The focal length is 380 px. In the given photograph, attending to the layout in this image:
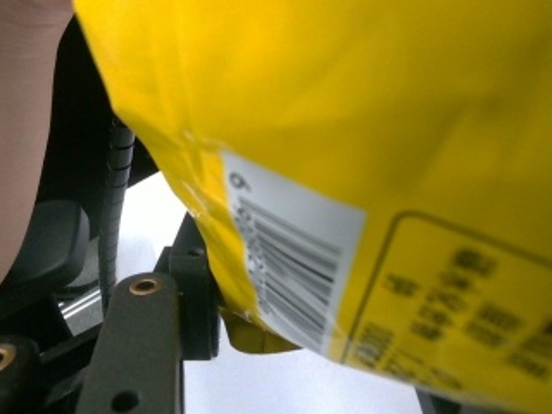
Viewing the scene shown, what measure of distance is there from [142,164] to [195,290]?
0.331 metres

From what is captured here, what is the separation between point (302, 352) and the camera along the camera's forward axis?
0.708 feet

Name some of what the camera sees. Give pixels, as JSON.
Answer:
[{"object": "bag", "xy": [368, 156]}]

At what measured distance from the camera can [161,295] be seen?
80 millimetres

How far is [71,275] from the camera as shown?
0.239 meters

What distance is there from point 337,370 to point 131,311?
15.8 cm

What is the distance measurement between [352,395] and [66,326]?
9.58 inches

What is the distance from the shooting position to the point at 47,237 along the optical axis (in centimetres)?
24.8

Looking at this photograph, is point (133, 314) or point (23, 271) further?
point (23, 271)

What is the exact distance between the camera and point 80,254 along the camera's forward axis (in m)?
0.247

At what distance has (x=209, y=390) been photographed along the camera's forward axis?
0.218 metres

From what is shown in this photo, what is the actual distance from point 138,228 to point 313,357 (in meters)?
0.201

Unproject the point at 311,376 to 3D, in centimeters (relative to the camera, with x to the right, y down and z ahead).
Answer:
(1.9, 9.3, 20.6)

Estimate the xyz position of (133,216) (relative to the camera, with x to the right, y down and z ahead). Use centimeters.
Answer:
(-13.6, 0.9, 34.8)

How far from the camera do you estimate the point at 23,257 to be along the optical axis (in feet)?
0.776

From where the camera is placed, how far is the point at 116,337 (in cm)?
6.8
